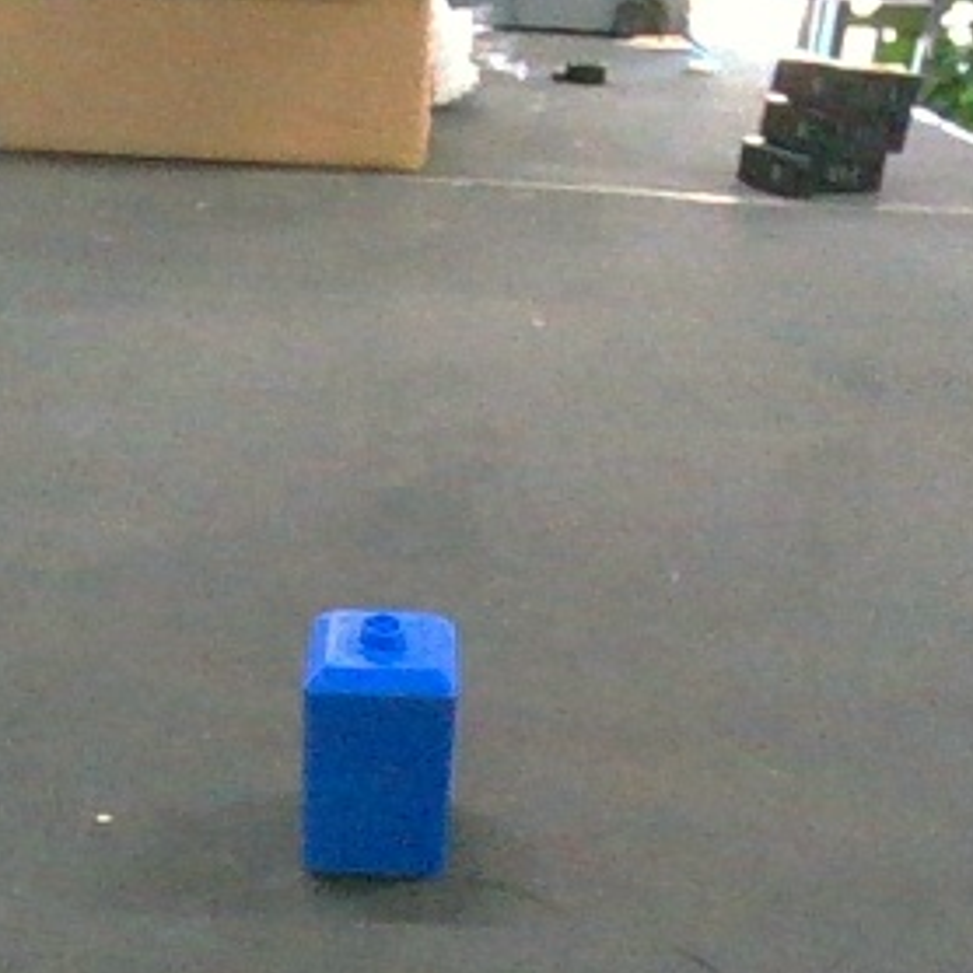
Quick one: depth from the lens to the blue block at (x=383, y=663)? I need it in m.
0.422 m
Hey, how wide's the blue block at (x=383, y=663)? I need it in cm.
4.4 cm
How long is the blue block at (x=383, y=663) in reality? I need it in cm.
8.4 cm
